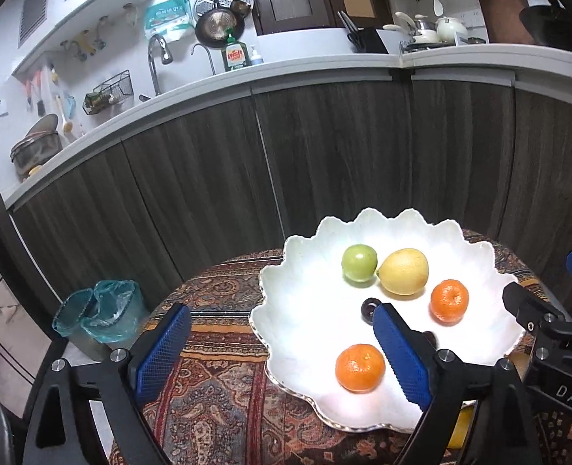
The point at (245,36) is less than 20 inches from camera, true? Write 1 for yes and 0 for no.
0

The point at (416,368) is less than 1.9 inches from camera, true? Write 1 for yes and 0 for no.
0

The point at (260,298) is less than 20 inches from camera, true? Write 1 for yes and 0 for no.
1

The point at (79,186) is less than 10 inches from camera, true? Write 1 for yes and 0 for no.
0

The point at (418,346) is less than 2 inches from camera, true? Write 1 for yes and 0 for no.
0

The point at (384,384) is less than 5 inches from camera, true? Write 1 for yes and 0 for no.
0

